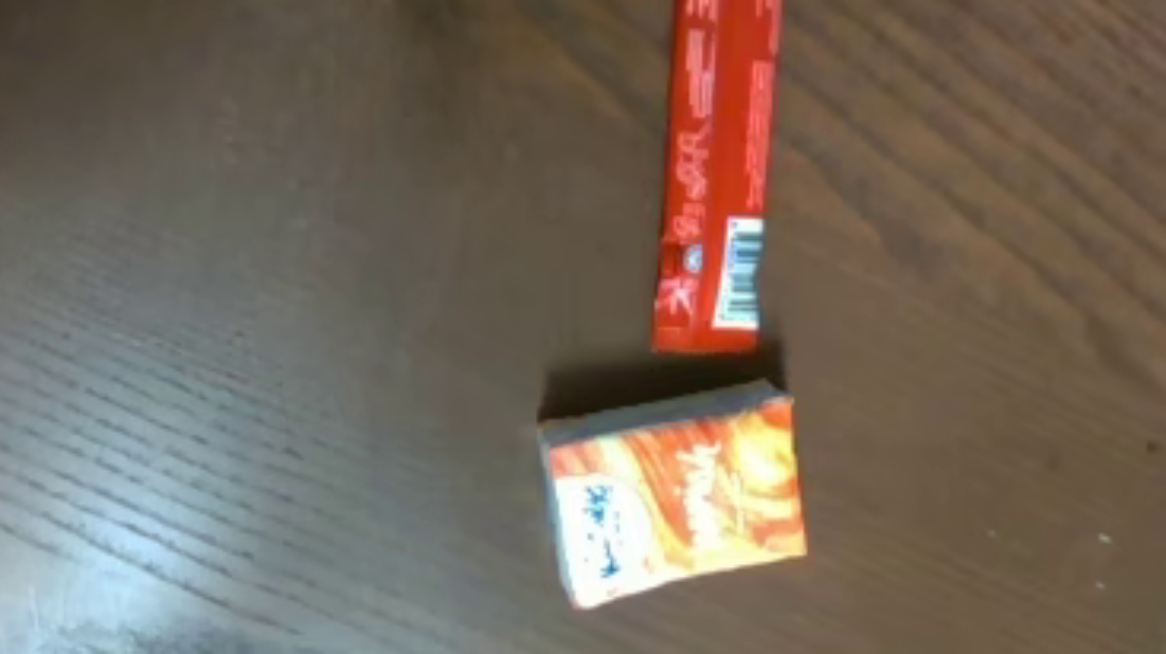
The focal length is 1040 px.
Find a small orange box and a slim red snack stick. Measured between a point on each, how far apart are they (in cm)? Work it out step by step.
Small orange box: at (675, 471), depth: about 29.5 cm
Slim red snack stick: at (703, 268), depth: about 30.2 cm
Difference across the image: about 6.0 cm
Depth difference = 30.2 - 29.5 = 0.7 cm
Distance = sqrt(difference across the image^2 + depth difference^2) = sqrt(6.0^2 + 0.7^2) = 6.0 cm
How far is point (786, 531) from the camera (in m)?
0.308
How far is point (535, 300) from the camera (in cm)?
30.6
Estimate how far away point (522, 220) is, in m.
0.299
